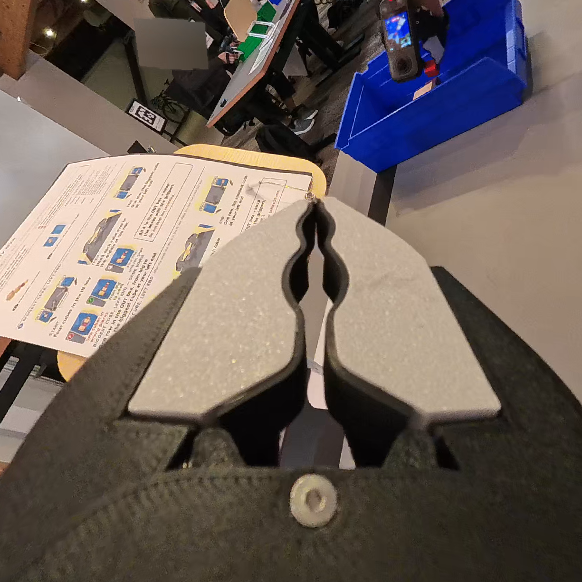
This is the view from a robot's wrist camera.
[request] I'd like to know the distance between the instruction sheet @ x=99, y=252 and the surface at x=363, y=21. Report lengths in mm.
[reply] About 3731 mm
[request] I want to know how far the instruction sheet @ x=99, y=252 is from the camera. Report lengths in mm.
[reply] About 492 mm
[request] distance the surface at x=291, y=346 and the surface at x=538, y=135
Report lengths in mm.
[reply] About 519 mm
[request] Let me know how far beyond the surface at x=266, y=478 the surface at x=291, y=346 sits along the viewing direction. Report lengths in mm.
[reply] About 21 mm
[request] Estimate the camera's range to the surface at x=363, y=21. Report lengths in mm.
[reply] About 3137 mm
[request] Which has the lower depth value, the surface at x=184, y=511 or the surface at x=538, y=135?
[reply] The surface at x=184, y=511
